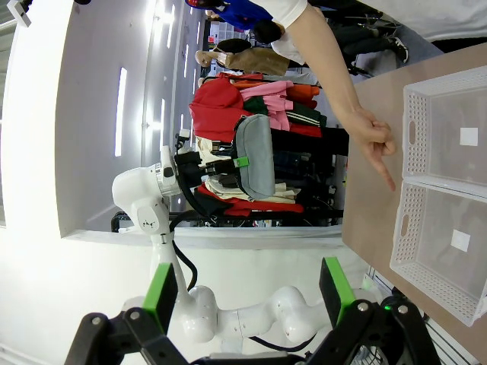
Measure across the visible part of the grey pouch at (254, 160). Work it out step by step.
True size ≈ 21.1 cm
Endpoints: (250, 117), (259, 199)
Size in pixels = √((259 − 250)² + (199 − 117)²) = 82 px
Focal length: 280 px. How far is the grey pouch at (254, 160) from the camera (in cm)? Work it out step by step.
Distance = focal length × true size ÷ size in pixels = 280 × 21.1 ÷ 82 = 72.0 cm
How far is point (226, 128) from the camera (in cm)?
179.4
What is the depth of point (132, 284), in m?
1.847
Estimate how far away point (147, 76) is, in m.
3.646
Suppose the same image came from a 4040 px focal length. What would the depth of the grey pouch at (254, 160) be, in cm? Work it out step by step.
Distance = focal length × true size ÷ size in pixels = 4040 × 21.1 ÷ 82 = 1039.6 cm
